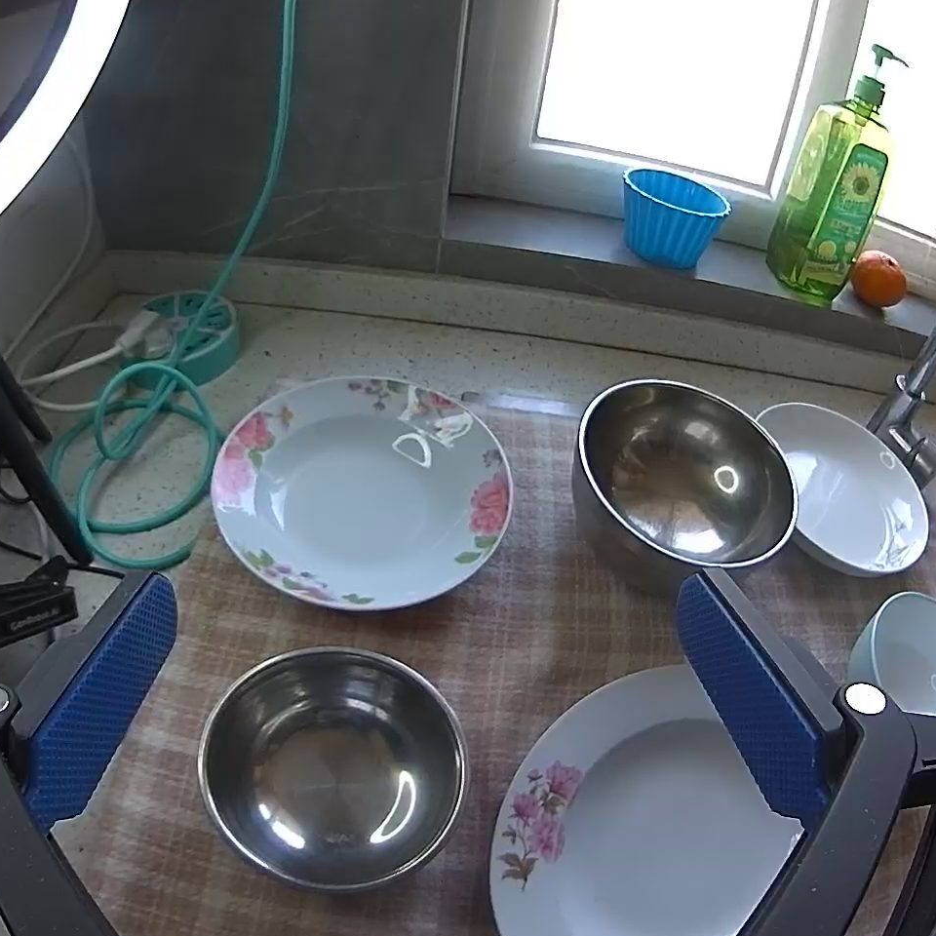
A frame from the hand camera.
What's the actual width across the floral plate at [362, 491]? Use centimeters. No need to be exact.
My estimate is 18 cm.
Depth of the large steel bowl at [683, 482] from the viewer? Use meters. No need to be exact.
Somewhere near 0.36 m.
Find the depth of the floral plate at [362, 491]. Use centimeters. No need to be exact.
It's roughly 38 cm from the lens.
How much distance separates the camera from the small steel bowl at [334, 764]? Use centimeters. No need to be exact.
Around 24 cm.
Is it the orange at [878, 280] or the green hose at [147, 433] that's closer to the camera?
The green hose, by the look of it.
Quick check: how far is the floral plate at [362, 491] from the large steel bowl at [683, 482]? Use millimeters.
The distance is about 208 mm.
